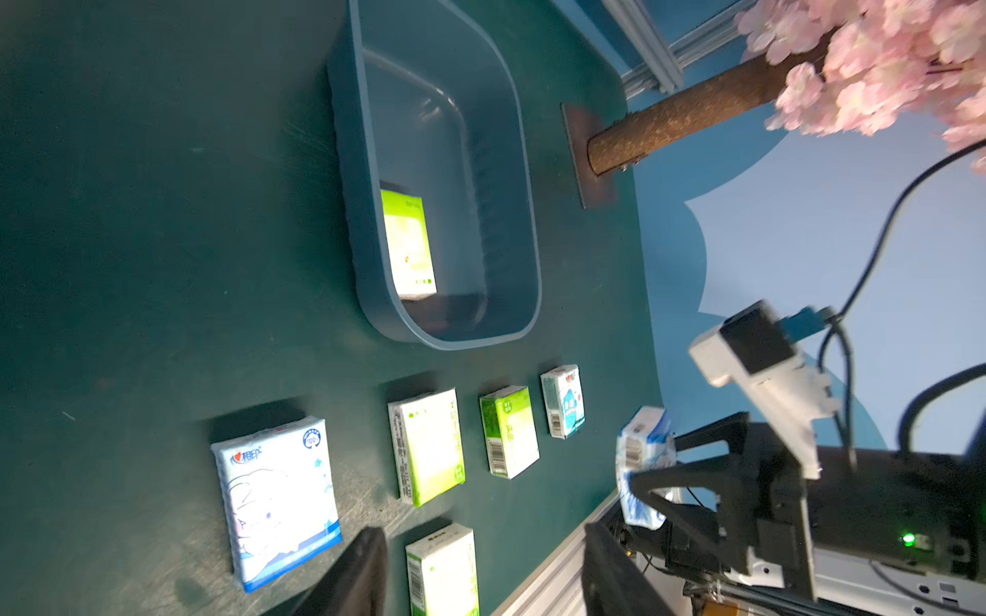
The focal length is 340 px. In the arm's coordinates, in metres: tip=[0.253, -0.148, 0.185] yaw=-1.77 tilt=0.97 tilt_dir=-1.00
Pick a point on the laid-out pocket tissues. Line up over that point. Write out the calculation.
Laid-out pocket tissues: at (276, 496)
Where the gripper would land: (300, 456)
Offset right in the image ≈ -0.011 m
Offset up in the image ≈ -0.018 m
Image right, in the arm's axes = (cos(yaw), sin(yaw)) = (cos(-1.77), sin(-1.77)) = (-0.198, -0.980)
Image up, in the arm's axes = (-sin(yaw), cos(yaw)) = (0.980, -0.198)
Move = offset right * image right + offset up * image up = -0.011 * (-0.198, -0.980) + (-0.018) * (0.980, -0.198) = (-0.015, 0.014) m
New position = tip + move = (0.253, -0.148) + (-0.015, 0.014) = (0.238, -0.134) m
Length of the move = sqrt((-0.015)^2 + 0.014^2) = 0.021 m
Lined up before moving (within 0.02 m)? 0.021 >= 0.02, so no
